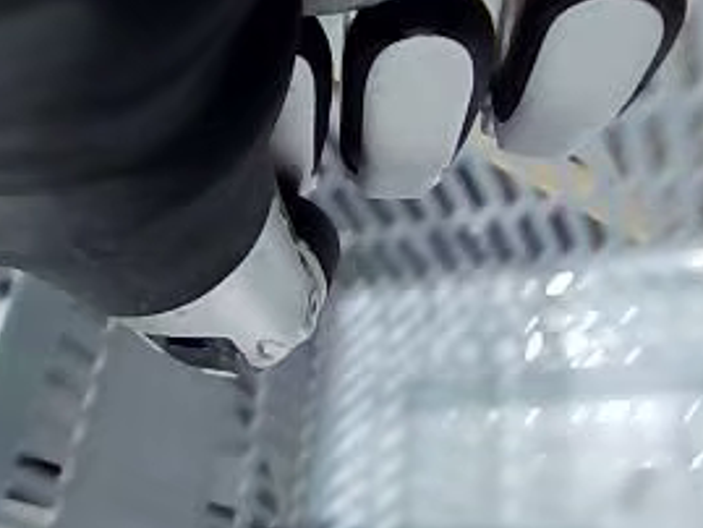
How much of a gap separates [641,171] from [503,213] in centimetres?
5.9

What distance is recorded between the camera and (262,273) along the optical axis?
3.69 inches

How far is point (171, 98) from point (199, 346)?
5.0cm

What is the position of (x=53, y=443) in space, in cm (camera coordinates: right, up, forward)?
(-9.0, -5.4, 22.9)

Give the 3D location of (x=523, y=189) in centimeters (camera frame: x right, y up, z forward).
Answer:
(7.4, 3.2, 35.5)

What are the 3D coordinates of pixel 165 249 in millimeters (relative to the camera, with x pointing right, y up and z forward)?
(-18, 1, 75)

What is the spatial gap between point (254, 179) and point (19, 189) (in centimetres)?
2.3

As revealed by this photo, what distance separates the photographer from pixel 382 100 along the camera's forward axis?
0.101 m

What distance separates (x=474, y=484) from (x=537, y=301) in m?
0.086

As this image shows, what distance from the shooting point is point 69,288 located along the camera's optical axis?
0.080 metres

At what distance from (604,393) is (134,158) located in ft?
0.997

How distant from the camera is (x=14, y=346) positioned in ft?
0.715

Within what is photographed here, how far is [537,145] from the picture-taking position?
0.375 feet

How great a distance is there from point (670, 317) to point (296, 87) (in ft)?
0.934

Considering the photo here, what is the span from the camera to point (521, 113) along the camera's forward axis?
0.109 meters

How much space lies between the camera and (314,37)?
0.090 metres

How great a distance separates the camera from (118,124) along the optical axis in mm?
59

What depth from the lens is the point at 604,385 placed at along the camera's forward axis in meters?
0.337
